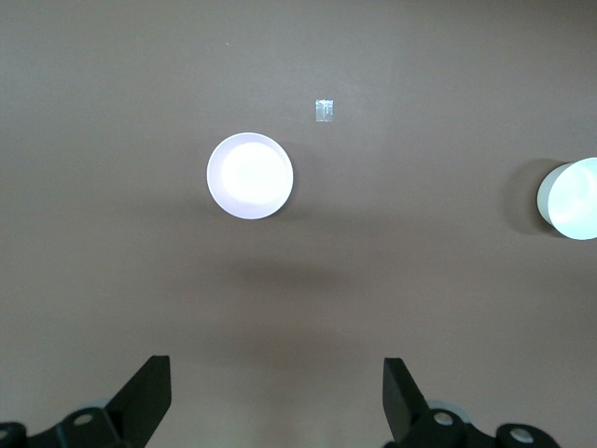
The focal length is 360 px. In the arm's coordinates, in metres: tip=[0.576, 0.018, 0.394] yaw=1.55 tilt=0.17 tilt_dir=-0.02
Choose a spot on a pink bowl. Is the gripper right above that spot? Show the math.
Pink bowl: pixel (250, 175)
Spot straight below the gripper: (293, 201)
Offset right in the picture: about -0.063 m
Offset up in the picture: about 0.043 m
Picture right, in the arm's axes = (cos(yaw), sin(yaw)) = (cos(1.55), sin(1.55)) = (0.021, 1.000)
Picture up, in the arm's axes = (-sin(yaw), cos(yaw)) = (-1.000, 0.021)
Move = offset right * picture right + offset up * picture up = -0.063 * (0.021, 1.000) + 0.043 * (-1.000, 0.021) = (-0.044, -0.062) m
Target = tip + move = (0.576, 0.018) + (-0.044, -0.062) = (0.532, -0.044) m
Distance to move = sqrt((-0.044)^2 + (-0.062)^2) = 0.076 m
Lined up (within 0.02 m)? 0.076 >= 0.02, so no
